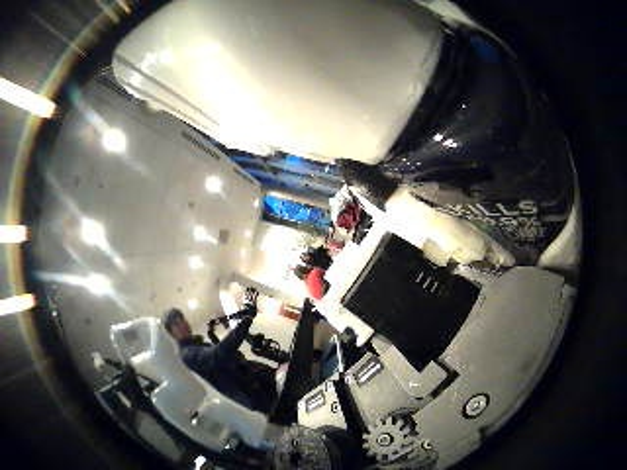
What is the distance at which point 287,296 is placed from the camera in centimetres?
545.3

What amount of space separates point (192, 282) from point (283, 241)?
378.4cm

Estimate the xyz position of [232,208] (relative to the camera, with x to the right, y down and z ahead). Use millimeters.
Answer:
(-2878, -819, 4852)

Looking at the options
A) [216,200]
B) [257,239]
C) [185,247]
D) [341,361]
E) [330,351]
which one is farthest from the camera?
[257,239]

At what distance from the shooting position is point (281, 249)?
6.21 meters

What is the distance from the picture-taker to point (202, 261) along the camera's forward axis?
3824 mm

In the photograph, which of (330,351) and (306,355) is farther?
(330,351)

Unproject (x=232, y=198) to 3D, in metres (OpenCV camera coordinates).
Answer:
(-2.831, -1.149, 4.739)

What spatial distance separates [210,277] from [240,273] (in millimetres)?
1659

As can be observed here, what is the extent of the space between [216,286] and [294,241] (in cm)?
354.2

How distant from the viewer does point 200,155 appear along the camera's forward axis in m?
3.02

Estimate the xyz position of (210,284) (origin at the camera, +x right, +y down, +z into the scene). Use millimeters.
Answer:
(-3458, 1803, 4218)

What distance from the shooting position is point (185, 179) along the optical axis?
2769 mm

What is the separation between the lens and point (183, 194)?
2.83 metres

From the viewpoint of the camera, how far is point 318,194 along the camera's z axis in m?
5.90

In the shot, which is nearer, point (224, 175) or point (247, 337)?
point (247, 337)

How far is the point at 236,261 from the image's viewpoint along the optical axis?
553.6 centimetres

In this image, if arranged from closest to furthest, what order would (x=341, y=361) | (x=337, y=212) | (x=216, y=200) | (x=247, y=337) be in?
(x=341, y=361) < (x=247, y=337) < (x=337, y=212) < (x=216, y=200)

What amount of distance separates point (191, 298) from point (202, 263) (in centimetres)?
115.8

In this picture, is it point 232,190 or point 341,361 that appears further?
point 232,190

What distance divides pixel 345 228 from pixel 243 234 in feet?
18.23

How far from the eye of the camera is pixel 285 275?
5.82 m

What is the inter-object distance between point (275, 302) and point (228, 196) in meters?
4.34
